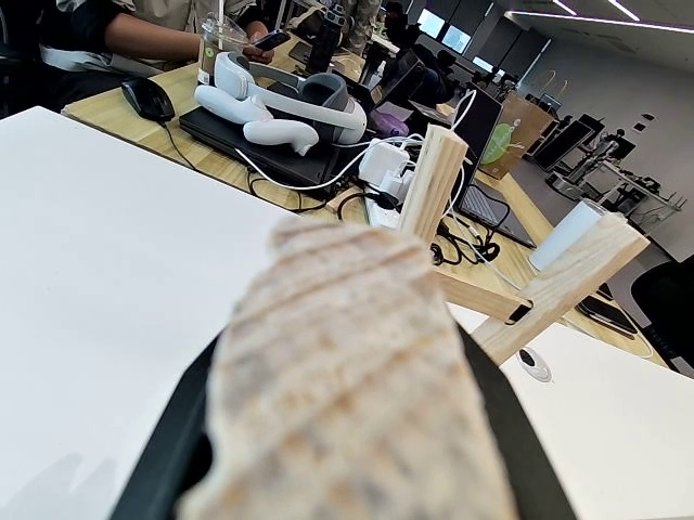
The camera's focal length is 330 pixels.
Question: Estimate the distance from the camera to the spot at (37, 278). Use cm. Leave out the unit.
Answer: 26.2

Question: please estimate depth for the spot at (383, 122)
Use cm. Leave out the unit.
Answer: 97.9

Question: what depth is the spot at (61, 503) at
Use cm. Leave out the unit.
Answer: 18.2

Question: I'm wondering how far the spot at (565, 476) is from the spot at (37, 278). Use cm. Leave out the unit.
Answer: 53.6

